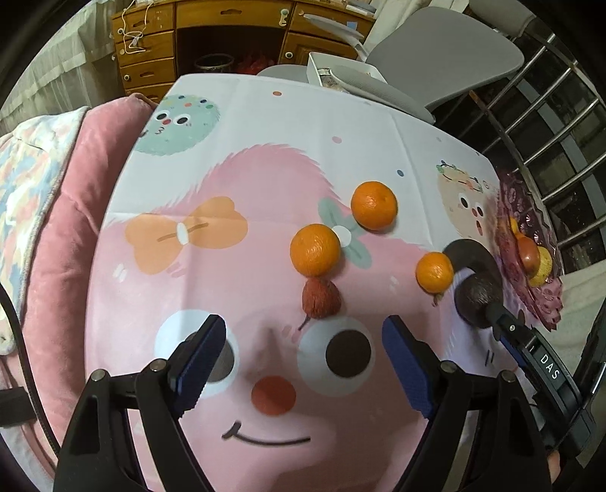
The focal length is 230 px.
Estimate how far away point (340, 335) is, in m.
0.181
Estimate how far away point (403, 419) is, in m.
0.165
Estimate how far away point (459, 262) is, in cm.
21.4
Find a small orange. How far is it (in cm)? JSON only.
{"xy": [314, 246], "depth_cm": 16.3}
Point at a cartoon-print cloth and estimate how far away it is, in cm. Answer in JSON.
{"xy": [310, 409], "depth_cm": 15.5}
